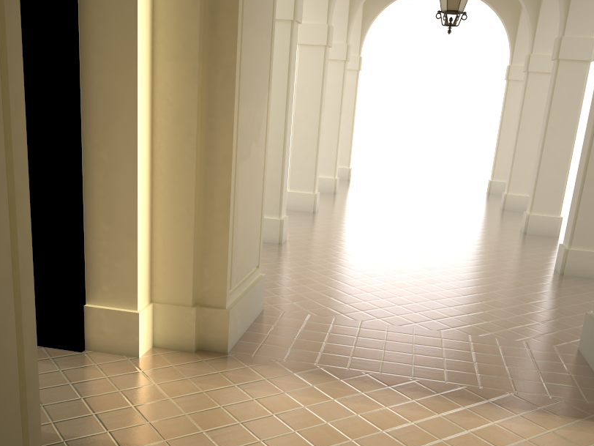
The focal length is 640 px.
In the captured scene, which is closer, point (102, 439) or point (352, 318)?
point (102, 439)

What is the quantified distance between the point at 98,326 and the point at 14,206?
334 cm

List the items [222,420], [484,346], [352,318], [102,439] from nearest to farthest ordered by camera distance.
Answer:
[102,439] → [222,420] → [484,346] → [352,318]

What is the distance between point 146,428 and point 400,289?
4.99 meters

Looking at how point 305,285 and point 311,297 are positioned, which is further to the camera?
point 305,285

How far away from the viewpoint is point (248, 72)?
5997mm

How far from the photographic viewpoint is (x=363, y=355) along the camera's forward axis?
20.3 feet

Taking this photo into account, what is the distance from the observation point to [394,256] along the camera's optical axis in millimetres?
10791

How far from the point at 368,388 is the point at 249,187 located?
232 centimetres

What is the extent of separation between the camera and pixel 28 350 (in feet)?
9.05

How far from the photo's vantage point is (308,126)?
14.6 m

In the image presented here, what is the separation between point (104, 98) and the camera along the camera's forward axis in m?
5.43

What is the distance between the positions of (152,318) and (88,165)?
1486 mm

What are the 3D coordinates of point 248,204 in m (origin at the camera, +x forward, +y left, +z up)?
(6.44, 0.48, 0.17)

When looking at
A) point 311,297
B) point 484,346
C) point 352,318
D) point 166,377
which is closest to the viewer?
point 166,377

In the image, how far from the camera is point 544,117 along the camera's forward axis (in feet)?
45.8

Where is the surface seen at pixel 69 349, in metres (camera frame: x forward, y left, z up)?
(5.75, 2.09, -1.15)

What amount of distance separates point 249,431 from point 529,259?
8242mm

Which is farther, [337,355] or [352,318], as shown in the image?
[352,318]

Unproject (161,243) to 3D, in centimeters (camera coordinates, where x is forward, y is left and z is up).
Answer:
(586, 124, -19)

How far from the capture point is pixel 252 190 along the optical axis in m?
6.54

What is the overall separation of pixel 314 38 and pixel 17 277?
12416mm

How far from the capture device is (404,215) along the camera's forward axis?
607 inches
